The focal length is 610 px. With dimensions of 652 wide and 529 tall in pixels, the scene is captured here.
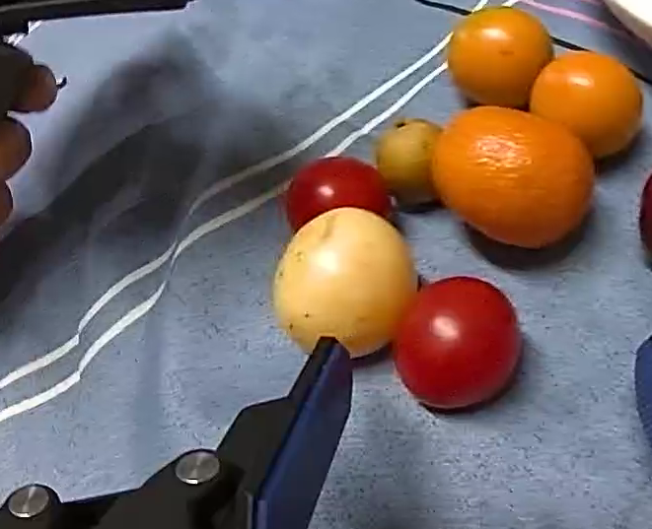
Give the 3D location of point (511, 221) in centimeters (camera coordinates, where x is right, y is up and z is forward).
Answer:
(4.7, 1.1, 14.9)

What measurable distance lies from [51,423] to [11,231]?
106 millimetres

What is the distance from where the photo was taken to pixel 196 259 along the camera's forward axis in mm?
202

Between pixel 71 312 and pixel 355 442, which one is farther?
pixel 71 312

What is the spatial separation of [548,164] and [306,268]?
66mm

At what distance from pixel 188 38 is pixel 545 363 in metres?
0.251

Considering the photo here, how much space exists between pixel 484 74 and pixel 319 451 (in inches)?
5.72

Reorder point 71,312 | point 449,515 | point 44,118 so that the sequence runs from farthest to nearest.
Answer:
point 44,118, point 71,312, point 449,515

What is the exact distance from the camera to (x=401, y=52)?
247 mm

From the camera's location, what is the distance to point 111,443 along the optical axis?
0.552 feet

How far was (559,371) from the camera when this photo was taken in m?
0.142

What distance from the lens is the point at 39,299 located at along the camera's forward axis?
0.699 ft

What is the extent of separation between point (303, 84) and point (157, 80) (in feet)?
0.288

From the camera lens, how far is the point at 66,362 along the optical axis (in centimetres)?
19.1

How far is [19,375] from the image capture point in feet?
0.627

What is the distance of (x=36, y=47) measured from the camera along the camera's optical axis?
0.377m

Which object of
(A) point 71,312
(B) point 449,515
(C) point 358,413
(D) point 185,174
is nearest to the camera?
(B) point 449,515

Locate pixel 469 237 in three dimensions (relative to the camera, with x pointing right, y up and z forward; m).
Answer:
(0.043, 0.008, 0.179)

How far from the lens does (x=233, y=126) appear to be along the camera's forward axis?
0.242m

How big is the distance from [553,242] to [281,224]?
9.0 centimetres

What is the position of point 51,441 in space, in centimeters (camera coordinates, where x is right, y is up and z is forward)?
(-9.0, -5.6, 17.3)

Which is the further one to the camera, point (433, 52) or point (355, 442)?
point (433, 52)

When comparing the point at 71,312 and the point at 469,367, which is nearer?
the point at 469,367
